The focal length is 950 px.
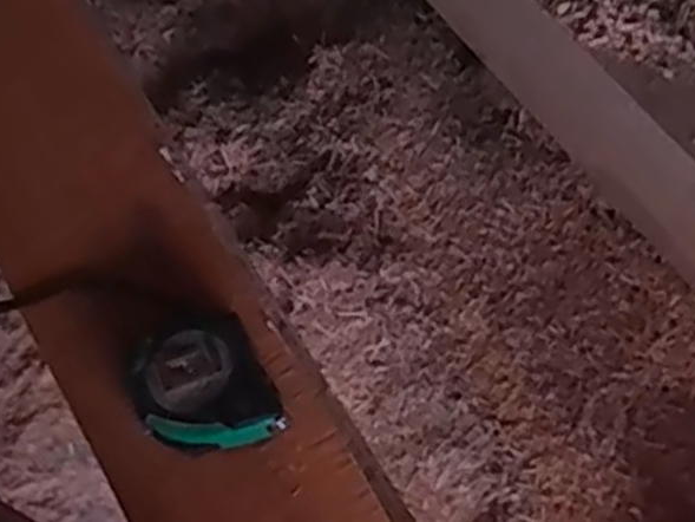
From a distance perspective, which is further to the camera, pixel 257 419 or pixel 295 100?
pixel 295 100

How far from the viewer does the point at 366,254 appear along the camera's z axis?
1.193 metres

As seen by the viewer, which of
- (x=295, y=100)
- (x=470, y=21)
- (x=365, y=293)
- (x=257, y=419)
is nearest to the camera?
(x=257, y=419)

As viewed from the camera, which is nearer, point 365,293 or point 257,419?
point 257,419

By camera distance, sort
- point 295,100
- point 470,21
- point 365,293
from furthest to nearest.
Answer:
point 295,100 → point 365,293 → point 470,21

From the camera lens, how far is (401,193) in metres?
1.240

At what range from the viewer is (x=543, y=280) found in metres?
1.204

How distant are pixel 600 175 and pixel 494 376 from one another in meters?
0.484

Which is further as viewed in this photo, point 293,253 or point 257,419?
point 293,253

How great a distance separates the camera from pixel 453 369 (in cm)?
116.6

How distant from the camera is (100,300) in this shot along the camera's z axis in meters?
0.507

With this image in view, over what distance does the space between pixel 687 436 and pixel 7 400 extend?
880 mm

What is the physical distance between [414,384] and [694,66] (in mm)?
623

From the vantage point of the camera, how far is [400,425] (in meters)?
1.168

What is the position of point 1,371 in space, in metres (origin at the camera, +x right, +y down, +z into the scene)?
(-0.471, 0.150, 1.310)

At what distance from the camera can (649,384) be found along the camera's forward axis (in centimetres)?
115.8

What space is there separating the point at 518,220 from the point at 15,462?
71.8 centimetres

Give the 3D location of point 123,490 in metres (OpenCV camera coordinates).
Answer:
(-0.113, 0.116, 0.483)

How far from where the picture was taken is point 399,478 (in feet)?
3.806

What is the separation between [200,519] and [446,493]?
28.19 inches

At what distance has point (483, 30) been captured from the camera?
0.766m

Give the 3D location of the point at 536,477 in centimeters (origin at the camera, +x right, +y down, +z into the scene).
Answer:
(22.3, 25.6, 111.3)

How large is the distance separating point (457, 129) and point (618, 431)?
0.441m
